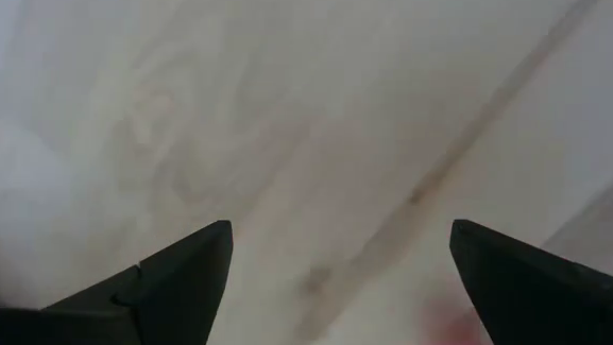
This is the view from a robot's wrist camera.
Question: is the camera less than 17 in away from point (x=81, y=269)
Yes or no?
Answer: Yes

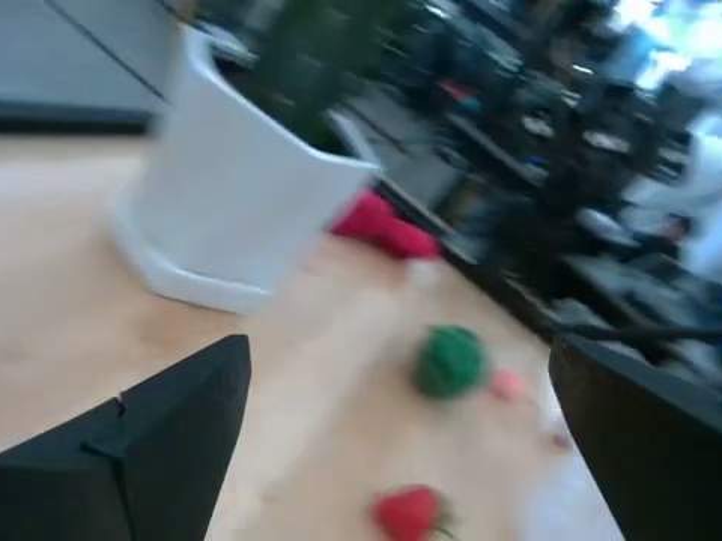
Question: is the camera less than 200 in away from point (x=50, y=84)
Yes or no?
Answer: Yes

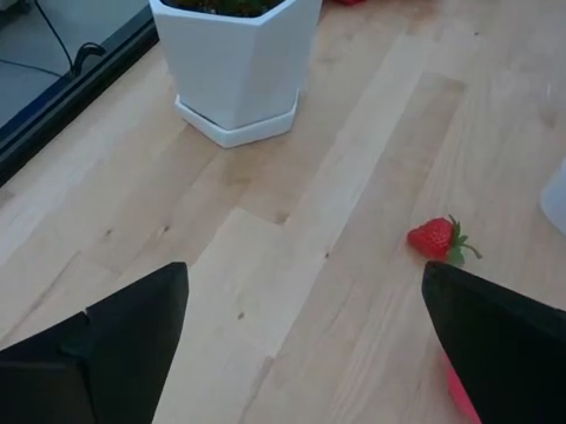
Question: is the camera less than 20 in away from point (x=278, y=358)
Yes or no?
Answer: Yes

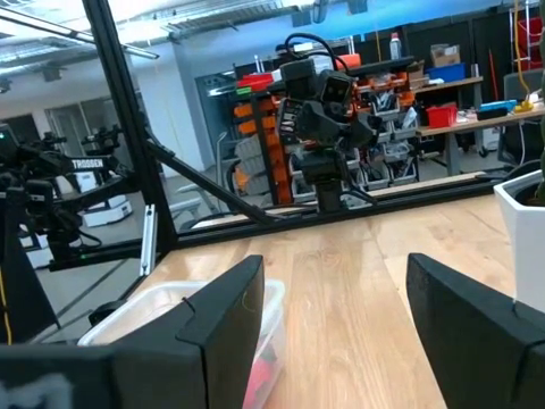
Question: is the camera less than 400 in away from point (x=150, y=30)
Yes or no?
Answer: Yes

